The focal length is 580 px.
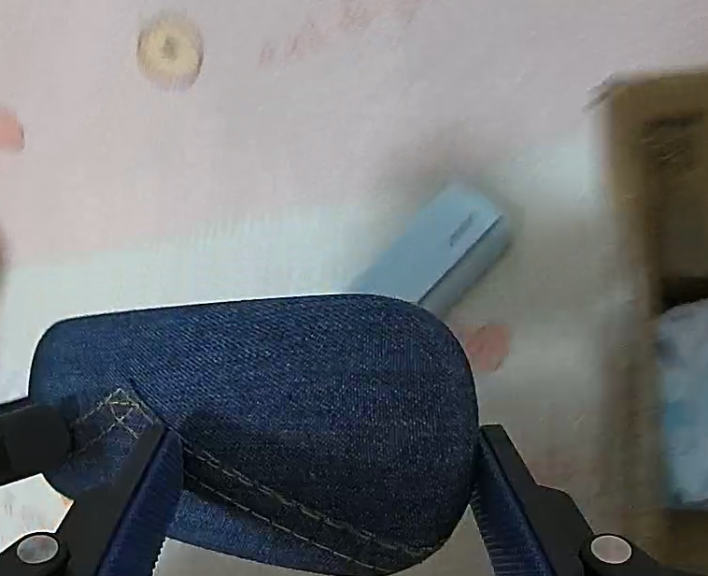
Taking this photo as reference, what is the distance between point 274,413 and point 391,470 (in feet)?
0.091

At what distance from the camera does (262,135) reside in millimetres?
442

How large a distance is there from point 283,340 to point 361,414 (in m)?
0.023

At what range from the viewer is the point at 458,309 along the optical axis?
39.5 centimetres

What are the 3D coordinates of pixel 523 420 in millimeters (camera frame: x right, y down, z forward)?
(106, 82, 340)

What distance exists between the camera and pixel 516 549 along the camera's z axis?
88 mm

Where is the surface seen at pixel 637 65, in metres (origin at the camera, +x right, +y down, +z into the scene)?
(0.214, -0.163, 0.369)

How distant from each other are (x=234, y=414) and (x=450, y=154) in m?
0.350

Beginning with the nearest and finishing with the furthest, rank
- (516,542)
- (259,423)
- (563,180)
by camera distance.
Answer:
(516,542) < (259,423) < (563,180)

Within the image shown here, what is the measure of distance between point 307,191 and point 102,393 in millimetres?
341

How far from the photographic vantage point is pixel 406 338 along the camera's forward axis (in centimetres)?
11.9

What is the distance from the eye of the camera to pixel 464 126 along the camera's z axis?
1.380ft

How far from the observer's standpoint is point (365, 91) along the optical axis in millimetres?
415

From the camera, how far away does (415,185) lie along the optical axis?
44.3 centimetres

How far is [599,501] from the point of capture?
29.4cm

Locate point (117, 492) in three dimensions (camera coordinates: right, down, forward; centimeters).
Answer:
(-4.1, 3.7, 9.1)

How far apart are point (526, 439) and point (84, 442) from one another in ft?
0.881

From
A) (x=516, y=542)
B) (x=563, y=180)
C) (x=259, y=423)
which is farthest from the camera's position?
(x=563, y=180)

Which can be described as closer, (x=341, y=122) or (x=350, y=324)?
(x=350, y=324)

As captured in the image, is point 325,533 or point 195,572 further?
point 195,572

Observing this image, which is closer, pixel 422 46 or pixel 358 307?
pixel 358 307

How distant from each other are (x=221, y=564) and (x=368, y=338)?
1.166 feet

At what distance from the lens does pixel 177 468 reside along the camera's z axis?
0.375 ft
